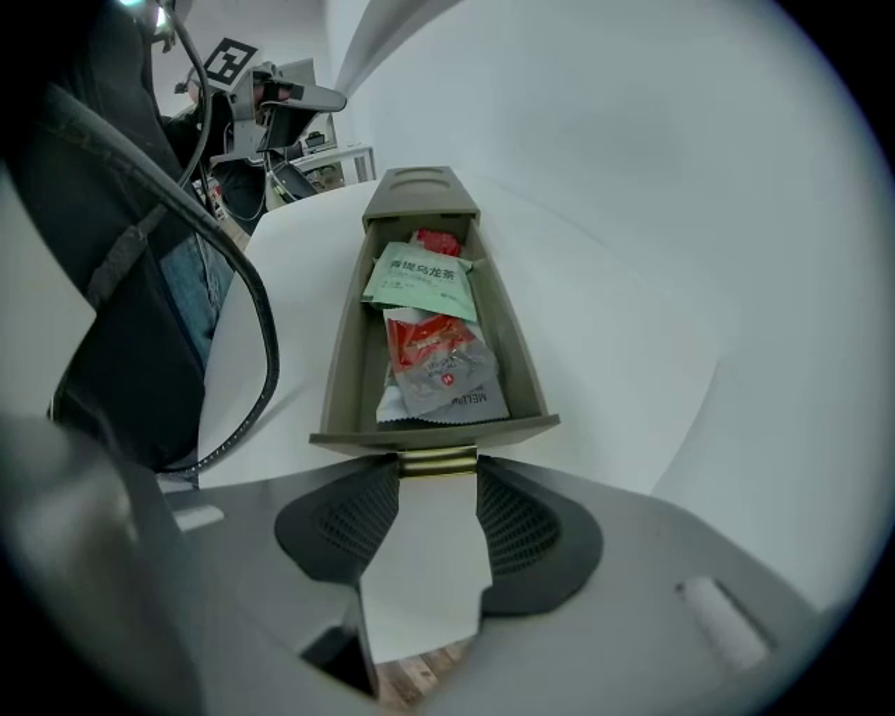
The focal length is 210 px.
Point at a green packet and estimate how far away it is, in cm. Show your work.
Location: (420, 281)
Edges: (372, 271), (470, 288)
Size in the image = sqrt((470 - 372)^2 + (288 - 271)^2) = 99 px
Physical size ≈ 8.5 cm
Distance = focal length * physical size / size in the image = 210 * 8.5 / 99 = 18.0 cm
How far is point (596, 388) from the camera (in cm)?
16.2
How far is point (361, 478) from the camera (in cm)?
7.5
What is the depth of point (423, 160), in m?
0.739
